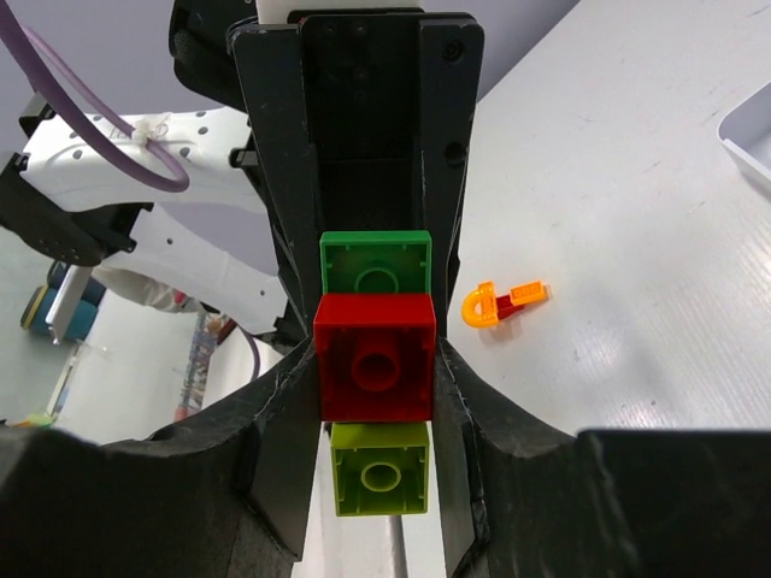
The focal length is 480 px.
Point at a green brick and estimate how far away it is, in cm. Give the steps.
Pixel: (378, 458)
Edge pixels: (334, 470), (427, 468)
Apparent size = sqrt((427 - 334)**2 + (470 - 468)**2) = 93 px
Actual size ~ 2.8 cm
Depth = focal length * actual size / apparent size = 480 * 2.8 / 93 = 14.5 cm
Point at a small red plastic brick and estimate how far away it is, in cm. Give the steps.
Pixel: (376, 340)
Edge pixels: (375, 294), (375, 420)
Apparent size = 420 - 294 = 126 px
Actual size ~ 3.6 cm
Depth = focal length * actual size / apparent size = 480 * 3.6 / 126 = 13.7 cm
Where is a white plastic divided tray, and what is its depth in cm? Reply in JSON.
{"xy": [745, 129], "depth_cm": 34.9}
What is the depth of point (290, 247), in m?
0.160
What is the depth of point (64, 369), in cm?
236.9
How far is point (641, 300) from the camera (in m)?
0.384
